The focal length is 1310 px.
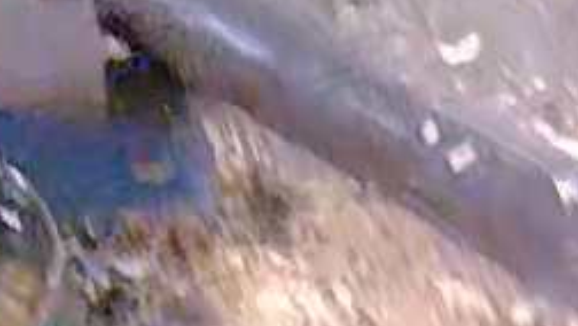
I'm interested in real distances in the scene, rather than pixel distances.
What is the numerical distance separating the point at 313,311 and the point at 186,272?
0.064 m

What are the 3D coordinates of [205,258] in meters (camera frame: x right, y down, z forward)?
(-0.041, 0.047, 0.646)

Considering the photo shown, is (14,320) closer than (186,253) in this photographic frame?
Yes

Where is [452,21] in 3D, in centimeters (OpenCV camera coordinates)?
(9.2, -8.0, 75.2)

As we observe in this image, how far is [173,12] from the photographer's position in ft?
2.176

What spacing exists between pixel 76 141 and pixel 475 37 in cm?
24.0

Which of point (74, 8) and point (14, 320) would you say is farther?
point (74, 8)

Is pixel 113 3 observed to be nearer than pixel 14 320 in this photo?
No

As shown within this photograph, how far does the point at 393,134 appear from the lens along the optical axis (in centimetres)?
64.0

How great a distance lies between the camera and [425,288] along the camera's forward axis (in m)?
0.650

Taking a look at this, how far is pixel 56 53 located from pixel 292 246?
151 mm

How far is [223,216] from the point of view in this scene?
659 millimetres

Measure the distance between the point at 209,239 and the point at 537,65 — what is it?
0.713ft

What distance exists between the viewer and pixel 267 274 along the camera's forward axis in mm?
646

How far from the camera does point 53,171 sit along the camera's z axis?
63.6 cm

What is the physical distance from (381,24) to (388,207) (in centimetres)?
13.0

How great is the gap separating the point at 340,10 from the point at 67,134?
0.190 metres

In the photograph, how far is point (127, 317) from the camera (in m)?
0.623

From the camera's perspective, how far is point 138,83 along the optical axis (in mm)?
655

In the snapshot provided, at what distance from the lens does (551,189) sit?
618 millimetres

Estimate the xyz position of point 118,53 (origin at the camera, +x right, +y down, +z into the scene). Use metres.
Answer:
(-0.086, -0.055, 0.653)
